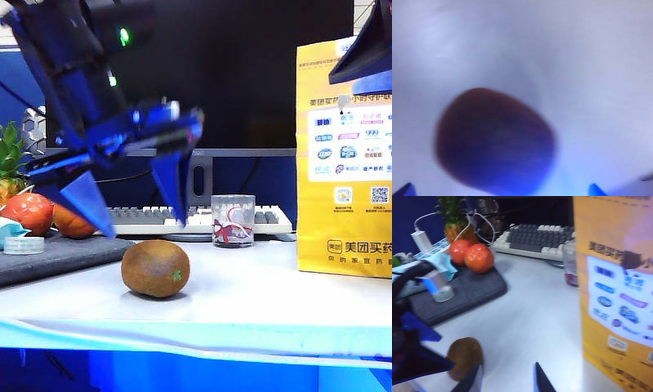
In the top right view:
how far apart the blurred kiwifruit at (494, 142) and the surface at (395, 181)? Approximately 7.0 cm
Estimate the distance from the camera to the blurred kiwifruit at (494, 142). Approximately 16.7 cm
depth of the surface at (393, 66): Approximately 15.5 cm
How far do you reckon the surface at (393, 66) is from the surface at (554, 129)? Approximately 12.2 cm
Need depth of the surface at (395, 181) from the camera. Approximately 15.5 cm
